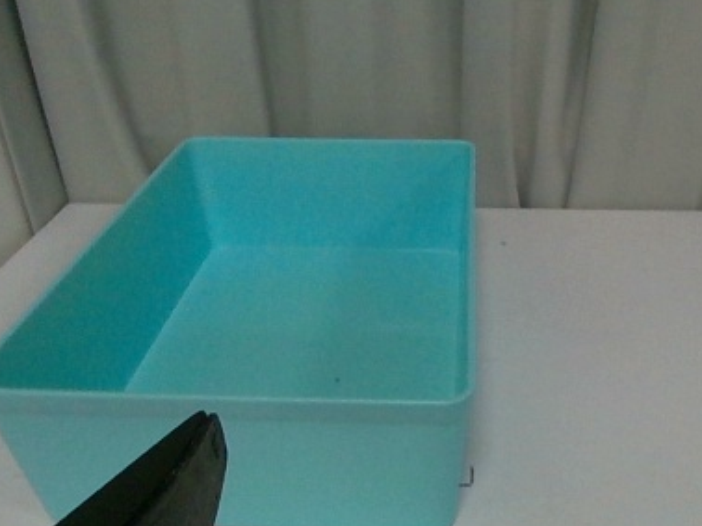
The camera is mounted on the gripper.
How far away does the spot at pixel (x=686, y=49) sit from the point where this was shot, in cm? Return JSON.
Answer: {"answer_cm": 57.0}
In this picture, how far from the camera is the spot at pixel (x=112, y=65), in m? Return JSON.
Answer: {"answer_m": 0.650}
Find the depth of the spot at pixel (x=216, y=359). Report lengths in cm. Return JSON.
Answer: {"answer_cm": 51.3}
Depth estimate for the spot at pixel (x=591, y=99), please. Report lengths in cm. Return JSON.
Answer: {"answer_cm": 60.3}
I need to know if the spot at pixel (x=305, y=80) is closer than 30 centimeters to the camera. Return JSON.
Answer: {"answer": false}
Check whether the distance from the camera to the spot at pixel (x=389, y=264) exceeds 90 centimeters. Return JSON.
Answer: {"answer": false}
